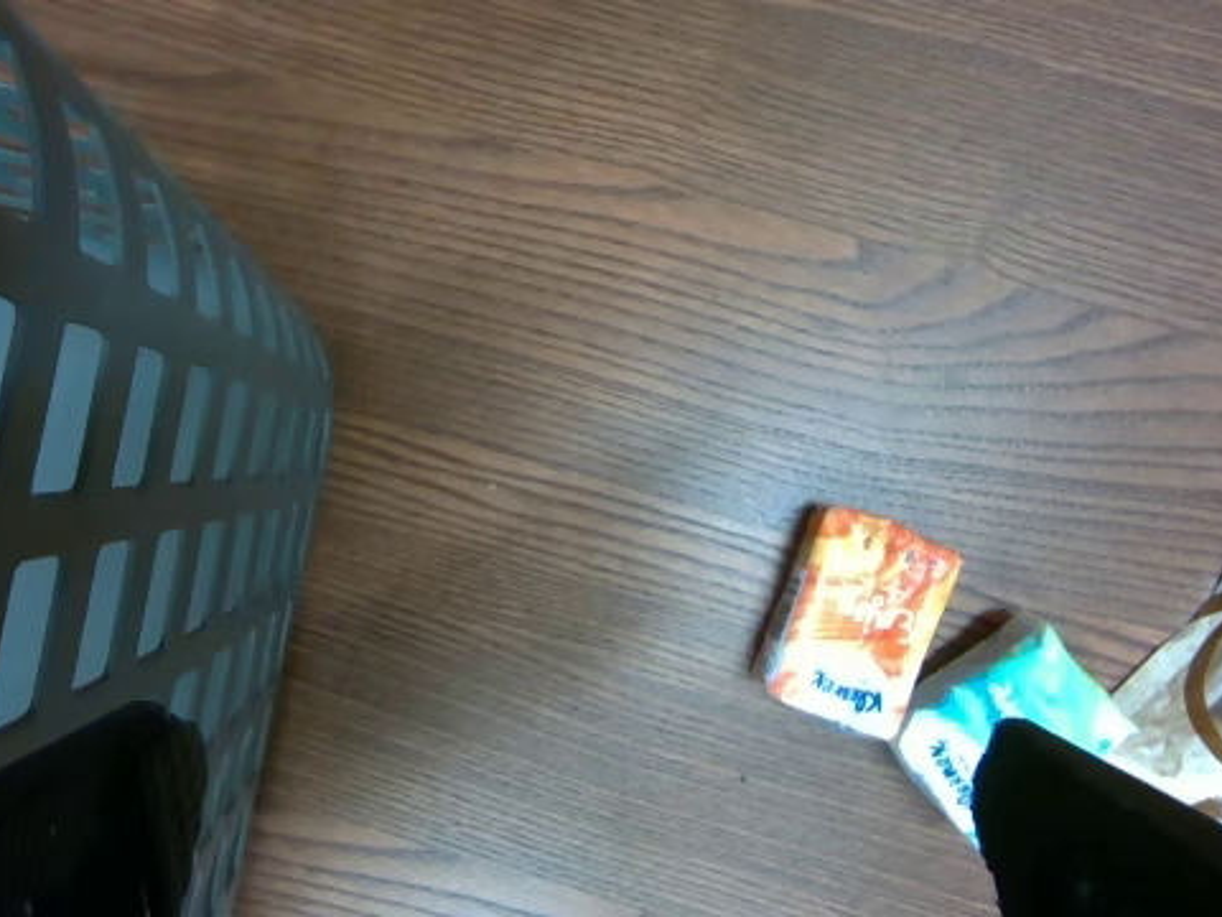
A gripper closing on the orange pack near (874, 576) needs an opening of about 54 mm.
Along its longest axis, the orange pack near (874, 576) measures 76 mm.
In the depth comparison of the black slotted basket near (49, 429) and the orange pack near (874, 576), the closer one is the black slotted basket.
